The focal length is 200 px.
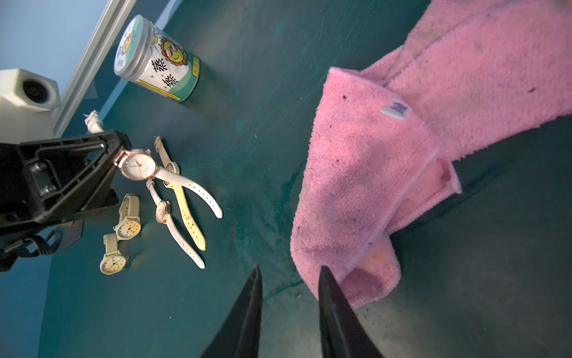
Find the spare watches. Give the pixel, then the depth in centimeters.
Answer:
[127,227], 32.5 centimeters

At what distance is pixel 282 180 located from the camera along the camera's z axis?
20.1 cm

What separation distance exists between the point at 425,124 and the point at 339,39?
0.121m

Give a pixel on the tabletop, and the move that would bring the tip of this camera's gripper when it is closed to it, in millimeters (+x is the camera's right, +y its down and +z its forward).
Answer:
(155, 310), offset (-180, 131, 179)

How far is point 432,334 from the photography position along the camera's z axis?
12.1cm

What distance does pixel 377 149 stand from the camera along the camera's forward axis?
0.135 meters

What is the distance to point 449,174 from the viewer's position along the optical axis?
12.1 cm

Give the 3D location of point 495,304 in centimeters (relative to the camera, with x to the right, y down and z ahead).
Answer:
(11.4, 7.0, 10.9)

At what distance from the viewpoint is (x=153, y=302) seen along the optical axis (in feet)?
0.914

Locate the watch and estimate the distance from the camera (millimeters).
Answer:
(145, 169), 194 millimeters

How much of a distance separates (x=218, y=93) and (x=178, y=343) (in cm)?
30.0

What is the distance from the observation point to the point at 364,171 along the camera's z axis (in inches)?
5.29

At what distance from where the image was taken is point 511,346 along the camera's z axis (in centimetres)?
10.4

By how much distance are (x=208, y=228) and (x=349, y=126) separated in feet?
0.659

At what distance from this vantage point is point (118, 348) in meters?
0.307

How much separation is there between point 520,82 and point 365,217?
4.35 inches

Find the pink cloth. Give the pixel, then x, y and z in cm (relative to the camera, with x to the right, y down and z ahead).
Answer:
(371, 186), at (5.6, 1.1, 13.2)

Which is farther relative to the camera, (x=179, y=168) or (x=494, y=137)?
(x=179, y=168)

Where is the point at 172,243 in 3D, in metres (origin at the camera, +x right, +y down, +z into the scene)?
(-0.158, 0.099, 0.281)

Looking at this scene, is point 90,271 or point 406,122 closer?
point 406,122

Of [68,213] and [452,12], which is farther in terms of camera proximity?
[68,213]
